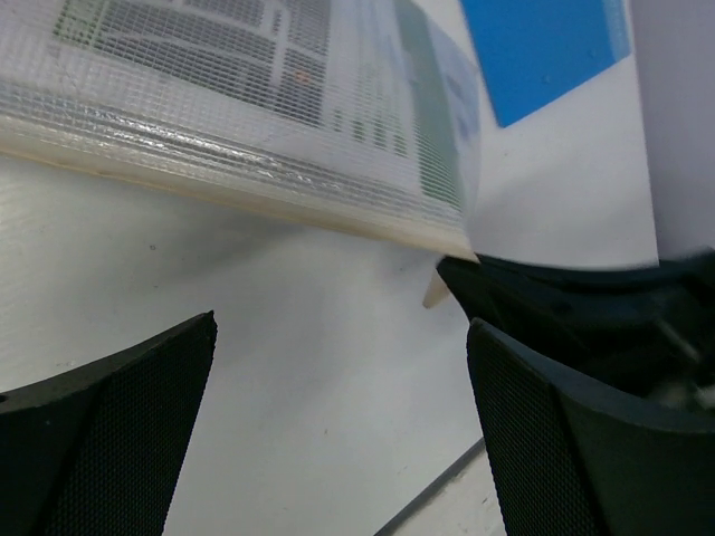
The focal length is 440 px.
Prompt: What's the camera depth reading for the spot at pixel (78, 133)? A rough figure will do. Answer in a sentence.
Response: The depth of the spot at pixel (78, 133) is 0.15 metres.

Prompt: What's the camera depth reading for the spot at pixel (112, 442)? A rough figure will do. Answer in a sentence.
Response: The depth of the spot at pixel (112, 442) is 0.09 metres.

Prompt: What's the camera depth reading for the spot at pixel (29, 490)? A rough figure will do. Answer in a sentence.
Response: The depth of the spot at pixel (29, 490) is 0.07 metres.

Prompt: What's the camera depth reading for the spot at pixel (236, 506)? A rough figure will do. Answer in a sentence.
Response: The depth of the spot at pixel (236, 506) is 0.29 metres.

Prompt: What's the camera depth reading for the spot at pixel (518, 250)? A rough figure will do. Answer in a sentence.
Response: The depth of the spot at pixel (518, 250) is 0.43 metres.

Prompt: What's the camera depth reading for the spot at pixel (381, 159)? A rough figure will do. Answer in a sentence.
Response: The depth of the spot at pixel (381, 159) is 0.20 metres.

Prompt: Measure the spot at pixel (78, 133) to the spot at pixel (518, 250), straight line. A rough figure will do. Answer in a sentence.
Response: The actual distance between the spot at pixel (78, 133) and the spot at pixel (518, 250) is close to 0.38 metres.

